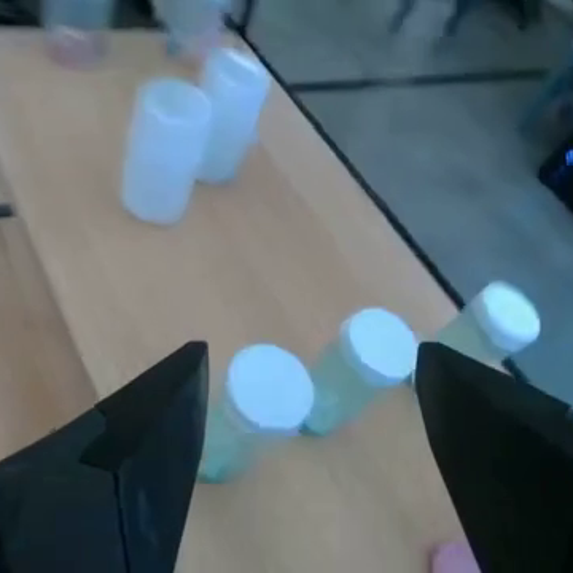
When passing the white cap located at (268,389) over to the bottle located at (366,360), does the object travel leftward in the photo?
Answer: no
If you nudge a selection box from the bottle located at (366,360) to the white cap located at (268,389) on this image using arrow keys, do you press left or right?
Answer: left
